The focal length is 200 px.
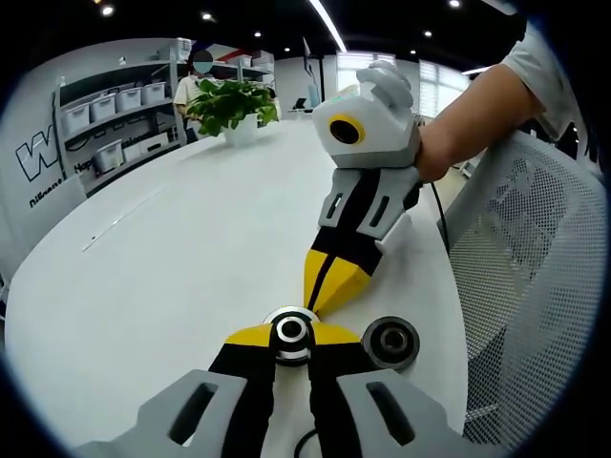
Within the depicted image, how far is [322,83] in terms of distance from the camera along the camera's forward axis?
5.347ft

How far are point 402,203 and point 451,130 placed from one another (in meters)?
0.127

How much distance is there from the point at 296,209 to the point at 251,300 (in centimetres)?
15.6

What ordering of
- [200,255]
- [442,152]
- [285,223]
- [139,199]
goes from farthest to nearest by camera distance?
[139,199], [285,223], [200,255], [442,152]

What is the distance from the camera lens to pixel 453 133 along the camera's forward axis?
0.490ft

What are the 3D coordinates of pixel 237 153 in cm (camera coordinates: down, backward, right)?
(-26.7, -62.2, -21.5)

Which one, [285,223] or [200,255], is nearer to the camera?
[200,255]

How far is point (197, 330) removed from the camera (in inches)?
5.39

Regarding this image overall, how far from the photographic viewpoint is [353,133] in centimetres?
12.8

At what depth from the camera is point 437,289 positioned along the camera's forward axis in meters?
0.157

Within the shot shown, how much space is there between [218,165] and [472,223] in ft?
1.927

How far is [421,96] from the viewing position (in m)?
3.624

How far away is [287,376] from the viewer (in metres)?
0.110

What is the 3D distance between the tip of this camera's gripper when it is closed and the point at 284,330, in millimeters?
15

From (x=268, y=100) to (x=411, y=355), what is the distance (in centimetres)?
86.5

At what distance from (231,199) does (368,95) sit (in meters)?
0.274

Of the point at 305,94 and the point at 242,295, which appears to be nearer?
the point at 242,295

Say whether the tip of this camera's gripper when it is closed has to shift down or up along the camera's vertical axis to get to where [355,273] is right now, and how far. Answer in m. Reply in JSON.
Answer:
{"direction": "up", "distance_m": 0.032}

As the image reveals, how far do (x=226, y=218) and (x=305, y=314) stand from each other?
19.4cm

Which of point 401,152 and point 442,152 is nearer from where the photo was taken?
point 401,152

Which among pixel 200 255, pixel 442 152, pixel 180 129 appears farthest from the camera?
pixel 180 129

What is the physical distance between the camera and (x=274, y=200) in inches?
12.30

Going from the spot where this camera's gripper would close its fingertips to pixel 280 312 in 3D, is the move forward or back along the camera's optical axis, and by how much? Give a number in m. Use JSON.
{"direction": "forward", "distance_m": 0.019}

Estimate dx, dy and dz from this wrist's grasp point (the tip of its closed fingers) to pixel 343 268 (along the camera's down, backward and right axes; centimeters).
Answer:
(-3.4, -1.9, 2.5)

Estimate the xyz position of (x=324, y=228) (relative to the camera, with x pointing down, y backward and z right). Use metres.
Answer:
(-0.003, -0.168, 0.019)

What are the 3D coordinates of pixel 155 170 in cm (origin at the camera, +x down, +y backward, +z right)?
(-24.4, -61.8, -57.5)

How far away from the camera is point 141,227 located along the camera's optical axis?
27.4 centimetres
